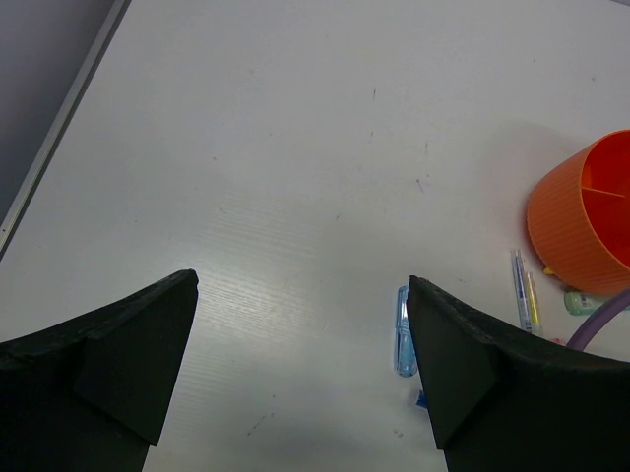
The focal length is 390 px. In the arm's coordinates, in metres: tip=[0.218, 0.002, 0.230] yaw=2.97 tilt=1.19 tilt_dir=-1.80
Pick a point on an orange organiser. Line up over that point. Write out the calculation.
Orange organiser: at (578, 206)
Where the gripper would land: (275, 328)
Error right in the image ~ 0.251 m
Error up in the image ~ 0.098 m
Image right, in the arm's axes = (cos(yaw), sin(yaw)) = (cos(2.97), sin(2.97)) = (-0.985, 0.171)
Image up, in the arm's axes = (-sin(yaw), cos(yaw)) = (-0.171, -0.985)
Move = error right * image right + error up * image up = 0.251 * (-0.985, 0.171) + 0.098 * (-0.171, -0.985) = (-0.264, -0.054) m
New position = tip + move = (0.218, 0.002) + (-0.264, -0.054) = (-0.046, -0.052) m
Length of the move = sqrt((-0.264)**2 + (-0.054)**2) = 0.269 m
Lined up before the move (within 0.02 m)? 0.269 >= 0.02, so no
